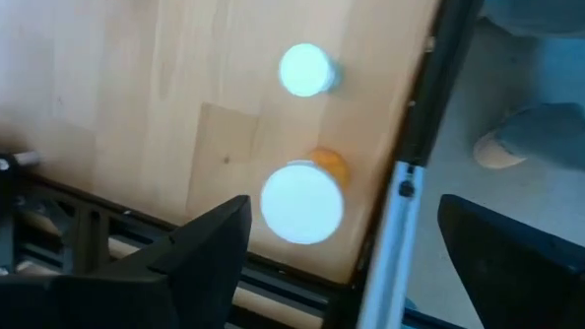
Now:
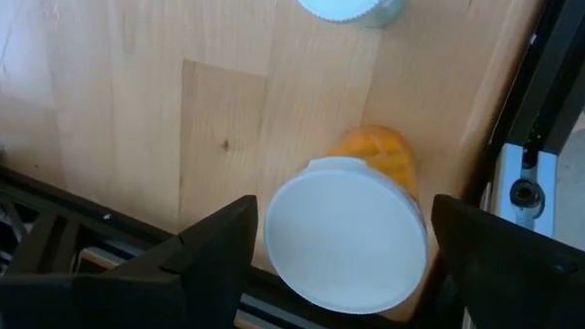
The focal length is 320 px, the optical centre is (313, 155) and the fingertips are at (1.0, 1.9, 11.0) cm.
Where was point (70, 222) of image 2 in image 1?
[102, 215]
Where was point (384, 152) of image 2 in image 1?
[329, 163]
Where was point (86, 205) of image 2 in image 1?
[110, 204]
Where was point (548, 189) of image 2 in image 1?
[418, 187]
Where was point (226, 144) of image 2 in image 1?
[226, 159]
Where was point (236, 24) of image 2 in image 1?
[241, 83]
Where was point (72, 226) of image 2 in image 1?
[104, 217]
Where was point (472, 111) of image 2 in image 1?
[380, 142]
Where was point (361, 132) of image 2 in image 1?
[316, 152]
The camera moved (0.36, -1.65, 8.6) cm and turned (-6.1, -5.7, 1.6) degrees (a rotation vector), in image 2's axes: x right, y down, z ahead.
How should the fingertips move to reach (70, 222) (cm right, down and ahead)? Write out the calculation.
In image 1: (102, 215)
Lens distortion: small
Without the rotation = (102, 215) rotated by (6.1, 5.7, -1.6) degrees = (149, 183)
Parallax in x = 149 − 70 = 79 px
Pixels from centre = 149 − 313 = -164 px
Depth = (focal length × move right − pixels from centre × move ahead) ÷ parallax = (320 × 0.36 − (-164) × 8.6) ÷ 79 = (115.2 − (-1410.4)) ÷ 79 = 1525.6 ÷ 79 = 19.3 cm
Right of the camera ≈ -14.9 cm
Down from the camera ≈ 4.0 cm
From the fingertips = (right, down, depth) − fingertips = (-14.9, 4.0, 19.3) − (1.0, 1.9, 11.0) = (-15.9, 2.1, 8.3) cm
If I closed now, would that point be between the fingertips? no
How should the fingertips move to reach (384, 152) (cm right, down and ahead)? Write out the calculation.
In image 1: (329, 163)
Lens distortion: small
Without the rotation = (329, 163) rotated by (6.1, 5.7, -1.6) degrees = (361, 128)
Parallax in y = 128 − 152 = -24 px
Pixels from centre = 128 − 155 = -27 px
Depth = (focal length × move down − pixels from centre × move ahead) ÷ parallax = (320 × (-1.65) − (-27) × 8.6) ÷ (-24) = (-528 − (-232.2)) ÷ (-24) = -295.8 ÷ (-24) = 12.3 cm
Right of the camera = (x − centre x) × depth ÷ focal length = (384 − 313) × 12.3 ÷ 320 = 2.7 cm
Down from the camera = (y − centre y) × depth ÷ focal length = (152 − 155) × 12.3 ÷ 320 = -0.1 cm
From the fingertips = (right, down, depth) − fingertips = (2.7, -0.1, 12.3) − (1.0, 1.9, 11.0) = (1.7, -2.0, 1.3) cm
If I closed now, would that point be between the fingertips? no
